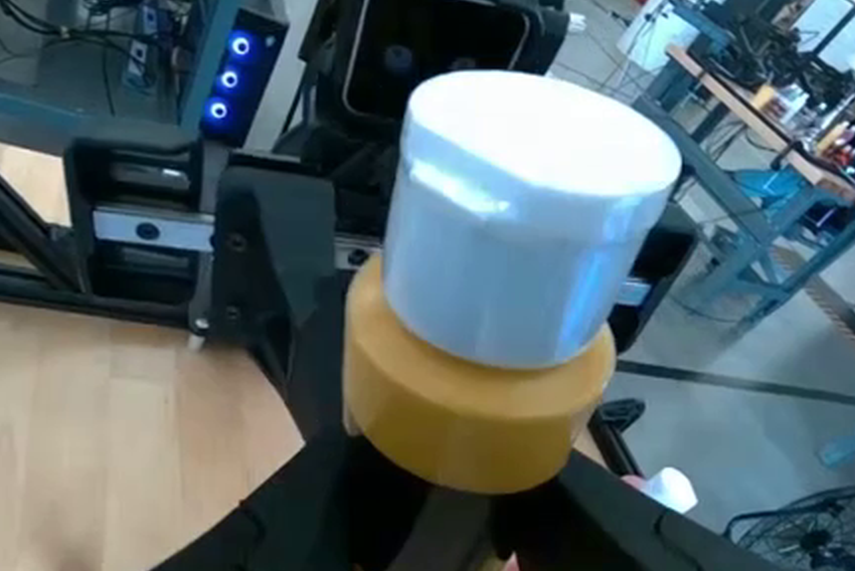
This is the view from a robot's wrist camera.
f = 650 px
Estimate the white cap at [541, 170]'s real width, not how big it looks in the image. Use mm. Reply in plain English. For the white cap at [541, 170], the width is 25 mm.
